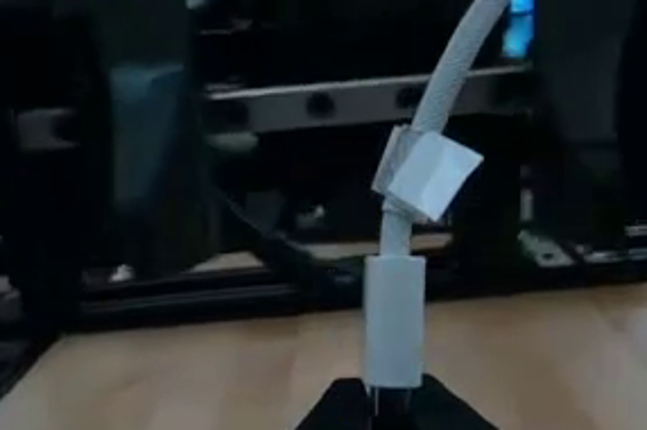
What's the depth of the USB at (397, 304) in this frame?
4 in
